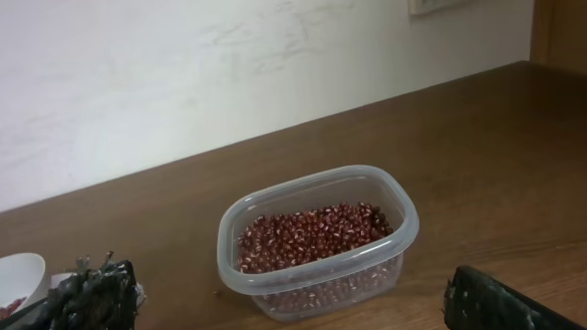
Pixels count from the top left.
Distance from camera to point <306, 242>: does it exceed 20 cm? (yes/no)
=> yes
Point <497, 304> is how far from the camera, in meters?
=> about 0.073 m
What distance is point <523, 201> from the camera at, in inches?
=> about 12.9 in
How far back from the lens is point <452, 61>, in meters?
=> about 0.621 m
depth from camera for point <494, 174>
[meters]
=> about 0.372 m
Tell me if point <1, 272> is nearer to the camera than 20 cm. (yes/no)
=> no
